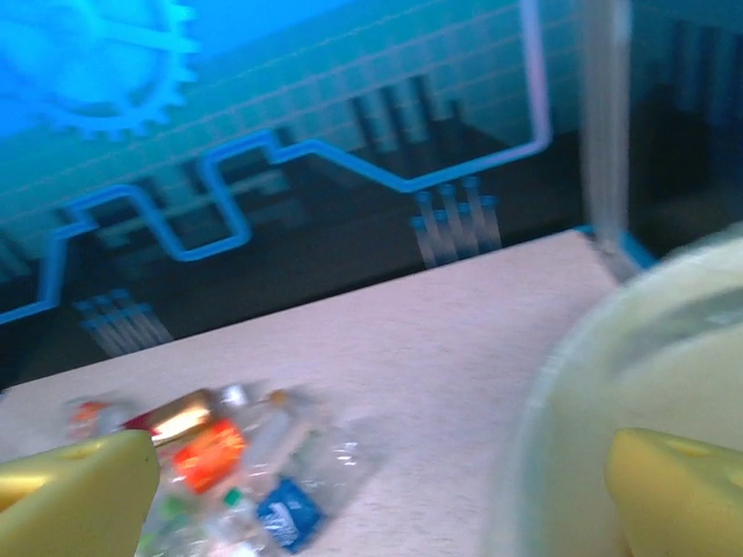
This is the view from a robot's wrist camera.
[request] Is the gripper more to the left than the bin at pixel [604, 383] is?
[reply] Yep
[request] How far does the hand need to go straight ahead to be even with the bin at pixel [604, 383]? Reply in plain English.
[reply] 0.103 m more.
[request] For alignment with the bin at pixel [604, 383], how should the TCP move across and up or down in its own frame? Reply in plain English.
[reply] Shift 0.108 m to the right and 0.065 m down.
